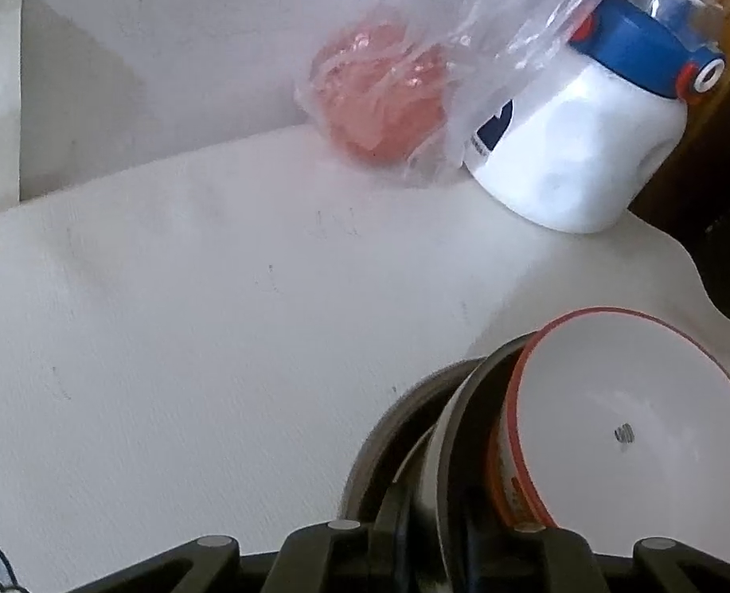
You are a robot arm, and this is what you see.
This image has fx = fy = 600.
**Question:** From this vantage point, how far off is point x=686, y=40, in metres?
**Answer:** 0.238 metres

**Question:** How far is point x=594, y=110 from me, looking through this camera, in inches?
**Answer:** 10.4 inches

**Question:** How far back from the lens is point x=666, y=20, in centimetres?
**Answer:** 23.7 centimetres

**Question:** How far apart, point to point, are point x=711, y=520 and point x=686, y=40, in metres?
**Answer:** 0.220 metres

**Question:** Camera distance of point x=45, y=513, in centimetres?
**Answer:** 15.7 centimetres

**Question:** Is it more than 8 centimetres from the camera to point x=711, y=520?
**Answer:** yes

